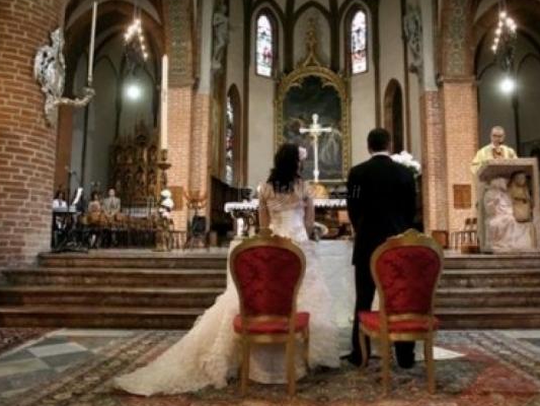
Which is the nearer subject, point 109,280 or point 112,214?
point 109,280

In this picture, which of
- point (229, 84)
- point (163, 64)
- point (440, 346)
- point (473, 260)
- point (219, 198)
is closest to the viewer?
point (440, 346)

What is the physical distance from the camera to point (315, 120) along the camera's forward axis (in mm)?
12887

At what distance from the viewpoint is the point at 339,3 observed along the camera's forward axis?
17.7 m

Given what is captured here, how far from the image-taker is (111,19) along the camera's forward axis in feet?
51.2

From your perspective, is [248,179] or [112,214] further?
[248,179]

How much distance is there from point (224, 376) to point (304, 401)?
562mm

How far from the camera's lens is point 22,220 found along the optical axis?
5.81 metres

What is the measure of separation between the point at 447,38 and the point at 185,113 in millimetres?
6457

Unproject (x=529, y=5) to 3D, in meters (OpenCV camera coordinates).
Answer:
(7.36, -5.59, 13.23)

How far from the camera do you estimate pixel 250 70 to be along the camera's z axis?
1709cm

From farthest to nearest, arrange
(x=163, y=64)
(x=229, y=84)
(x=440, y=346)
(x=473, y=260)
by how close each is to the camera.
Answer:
1. (x=229, y=84)
2. (x=163, y=64)
3. (x=473, y=260)
4. (x=440, y=346)

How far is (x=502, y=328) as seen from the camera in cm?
467

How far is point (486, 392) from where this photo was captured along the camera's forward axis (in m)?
2.76

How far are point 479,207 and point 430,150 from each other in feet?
16.8

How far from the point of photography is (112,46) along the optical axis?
17.7 meters

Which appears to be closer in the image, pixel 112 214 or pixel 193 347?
pixel 193 347

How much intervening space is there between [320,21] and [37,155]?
46.8 feet

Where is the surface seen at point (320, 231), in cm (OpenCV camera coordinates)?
(38, 21, 354)

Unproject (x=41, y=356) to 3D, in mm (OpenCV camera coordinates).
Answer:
(-1751, 1177, 3802)

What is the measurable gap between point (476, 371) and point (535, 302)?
89.6 inches

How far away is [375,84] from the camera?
54.7 ft

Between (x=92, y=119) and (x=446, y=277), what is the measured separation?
48.7 feet
